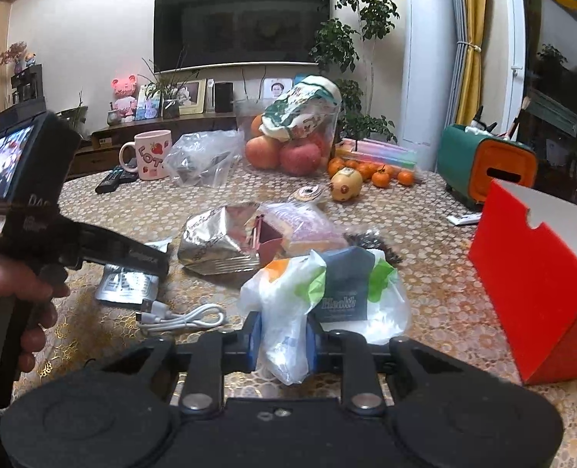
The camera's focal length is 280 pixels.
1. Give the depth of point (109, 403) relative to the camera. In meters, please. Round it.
That's 0.05 meters.
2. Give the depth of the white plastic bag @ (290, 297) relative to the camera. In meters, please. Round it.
That's 0.13 meters.
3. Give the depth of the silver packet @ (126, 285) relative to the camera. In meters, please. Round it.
That's 0.23 meters.
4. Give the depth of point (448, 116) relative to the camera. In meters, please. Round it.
That's 1.34 meters.
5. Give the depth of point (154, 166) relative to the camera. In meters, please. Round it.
That's 0.53 meters.
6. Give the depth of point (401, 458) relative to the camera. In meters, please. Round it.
That's 0.04 meters.
